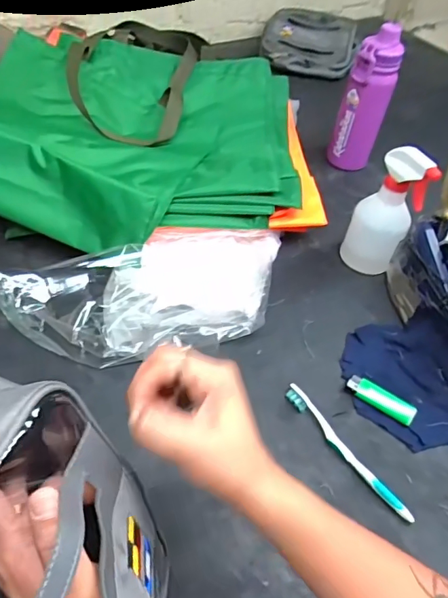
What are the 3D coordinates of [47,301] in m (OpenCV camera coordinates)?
(-0.227, 0.003, 0.603)

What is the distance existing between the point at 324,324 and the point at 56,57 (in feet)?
2.051

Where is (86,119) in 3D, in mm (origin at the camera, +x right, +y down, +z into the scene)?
(-218, -283, 740)

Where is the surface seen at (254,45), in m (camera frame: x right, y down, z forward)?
(0.078, -0.640, 1.181)

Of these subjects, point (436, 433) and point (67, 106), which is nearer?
point (436, 433)

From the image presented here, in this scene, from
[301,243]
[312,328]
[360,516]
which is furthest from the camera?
[301,243]

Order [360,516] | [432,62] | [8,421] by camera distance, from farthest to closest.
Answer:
[432,62], [360,516], [8,421]

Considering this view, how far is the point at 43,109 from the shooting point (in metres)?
0.743

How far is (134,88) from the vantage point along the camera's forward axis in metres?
0.817

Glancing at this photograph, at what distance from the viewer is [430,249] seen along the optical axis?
23.58 inches

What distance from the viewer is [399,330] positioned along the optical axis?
615 mm

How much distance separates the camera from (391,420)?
531mm

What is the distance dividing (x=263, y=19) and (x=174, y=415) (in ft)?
4.161

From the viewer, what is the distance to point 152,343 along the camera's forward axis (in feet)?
1.816

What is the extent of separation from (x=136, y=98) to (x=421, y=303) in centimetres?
57.9

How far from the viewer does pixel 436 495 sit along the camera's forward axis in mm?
488

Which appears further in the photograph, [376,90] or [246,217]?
[376,90]

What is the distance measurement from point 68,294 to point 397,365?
0.428m

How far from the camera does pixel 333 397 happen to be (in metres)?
0.554

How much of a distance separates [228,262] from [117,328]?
190 millimetres

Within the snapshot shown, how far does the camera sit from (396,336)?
0.601m

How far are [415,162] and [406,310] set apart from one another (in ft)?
0.626
